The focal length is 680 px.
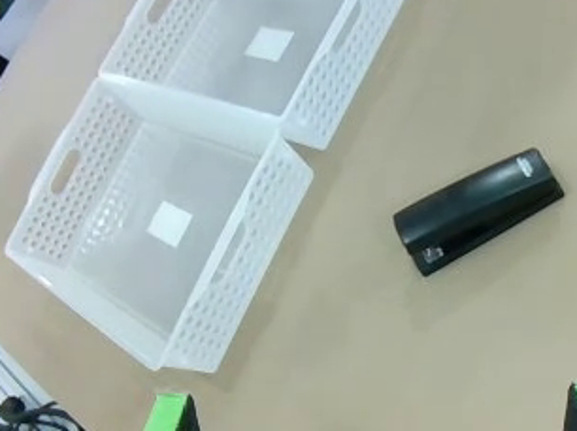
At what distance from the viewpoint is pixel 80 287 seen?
0.672 metres

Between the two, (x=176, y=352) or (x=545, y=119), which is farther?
(x=176, y=352)

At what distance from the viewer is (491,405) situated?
1.405ft

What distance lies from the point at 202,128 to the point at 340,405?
29.9cm

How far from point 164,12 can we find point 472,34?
1.178 ft

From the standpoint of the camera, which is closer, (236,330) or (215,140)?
(236,330)

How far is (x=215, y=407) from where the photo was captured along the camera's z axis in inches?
21.88

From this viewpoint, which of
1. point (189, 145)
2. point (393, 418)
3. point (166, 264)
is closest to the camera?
point (393, 418)

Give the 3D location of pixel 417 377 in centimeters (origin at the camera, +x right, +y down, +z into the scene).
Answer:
(8.9, 11.4, 46.6)

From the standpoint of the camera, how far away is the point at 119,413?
616 millimetres

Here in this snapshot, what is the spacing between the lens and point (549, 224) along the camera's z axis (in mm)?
451

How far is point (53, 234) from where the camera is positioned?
28.29 inches

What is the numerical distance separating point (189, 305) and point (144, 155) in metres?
0.268

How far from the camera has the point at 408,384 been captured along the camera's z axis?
46.9 cm

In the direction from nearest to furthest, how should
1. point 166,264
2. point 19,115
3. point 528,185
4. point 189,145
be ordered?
point 528,185
point 166,264
point 189,145
point 19,115

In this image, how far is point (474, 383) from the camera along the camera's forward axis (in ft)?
1.449

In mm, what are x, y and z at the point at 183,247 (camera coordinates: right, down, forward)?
(-99, 30, 643)

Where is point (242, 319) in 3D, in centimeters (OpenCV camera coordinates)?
(-4.0, 8.7, 57.3)

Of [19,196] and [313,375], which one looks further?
[19,196]

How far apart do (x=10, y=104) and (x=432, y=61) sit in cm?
68.8

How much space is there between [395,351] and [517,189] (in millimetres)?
146

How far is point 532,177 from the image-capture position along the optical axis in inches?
17.09

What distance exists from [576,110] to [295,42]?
29.9 centimetres
